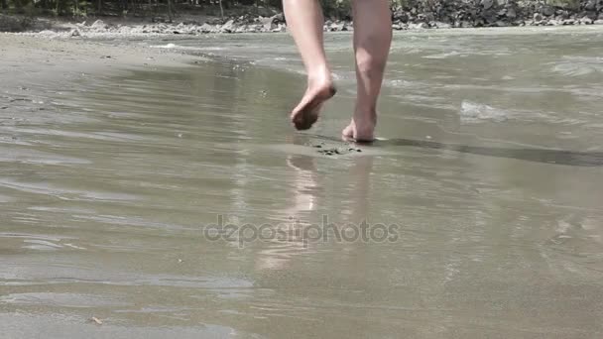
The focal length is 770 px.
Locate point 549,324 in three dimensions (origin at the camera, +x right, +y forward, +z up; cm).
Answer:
(32, 101, -20)

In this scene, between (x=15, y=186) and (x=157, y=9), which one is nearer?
(x=15, y=186)

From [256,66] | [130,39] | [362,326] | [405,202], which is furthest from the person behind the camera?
[130,39]

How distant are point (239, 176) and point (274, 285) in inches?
33.5

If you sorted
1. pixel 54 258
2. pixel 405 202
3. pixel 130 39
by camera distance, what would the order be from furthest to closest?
pixel 130 39, pixel 405 202, pixel 54 258

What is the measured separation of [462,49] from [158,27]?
64.8 feet

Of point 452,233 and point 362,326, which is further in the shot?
point 452,233

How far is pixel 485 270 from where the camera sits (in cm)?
126

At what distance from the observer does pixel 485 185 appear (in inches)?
80.5

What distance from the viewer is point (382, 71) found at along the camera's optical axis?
259 centimetres

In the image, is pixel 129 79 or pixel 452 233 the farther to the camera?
pixel 129 79

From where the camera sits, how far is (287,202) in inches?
65.8

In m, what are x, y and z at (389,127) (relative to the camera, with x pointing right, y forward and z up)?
(0.37, 3.24, 0.18)

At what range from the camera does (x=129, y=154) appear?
2154 millimetres

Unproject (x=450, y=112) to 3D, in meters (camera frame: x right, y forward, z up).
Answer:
(0.75, 3.89, 0.29)

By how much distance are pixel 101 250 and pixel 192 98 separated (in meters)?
3.01

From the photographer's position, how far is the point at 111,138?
95.7 inches

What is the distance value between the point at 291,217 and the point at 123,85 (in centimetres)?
330

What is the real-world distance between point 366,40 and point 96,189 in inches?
47.5

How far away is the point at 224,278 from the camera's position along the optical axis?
1.12 meters

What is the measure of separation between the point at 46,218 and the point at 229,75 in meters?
5.24

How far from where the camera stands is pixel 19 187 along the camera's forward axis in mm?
1612

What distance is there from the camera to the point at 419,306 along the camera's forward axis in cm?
105
